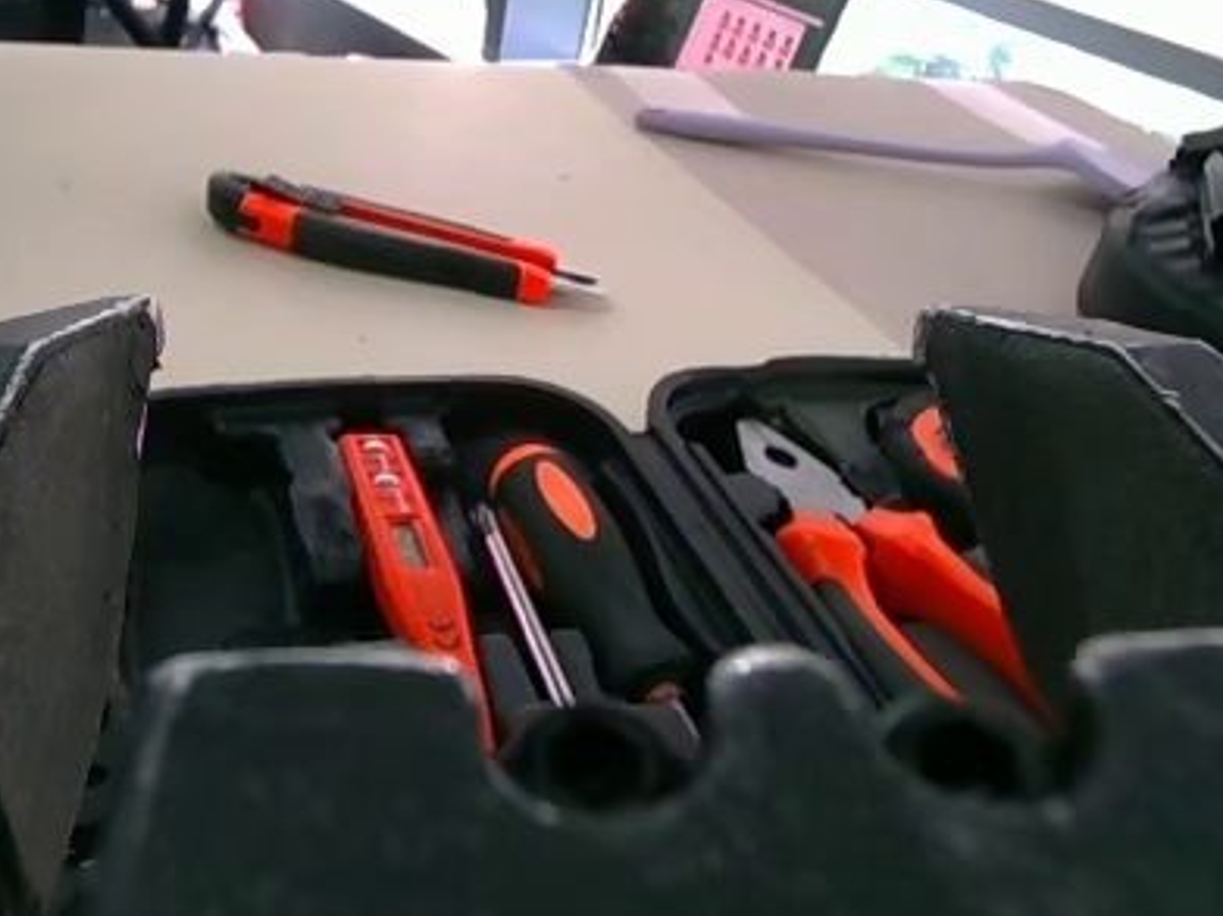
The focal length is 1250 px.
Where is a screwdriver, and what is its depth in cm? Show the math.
Location: (570, 545)
Opposite edges: (548, 598), (629, 551)
Apparent span = sqrt((629 - 548)**2 + (598 - 551)**2) = 94 px
Physical span ~ 2.2 cm
Distance = focal length * physical span / apparent span = 1250 * 2.2 / 94 = 29.3 cm
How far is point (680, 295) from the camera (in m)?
0.466
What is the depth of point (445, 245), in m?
0.453
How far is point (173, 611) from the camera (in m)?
0.271
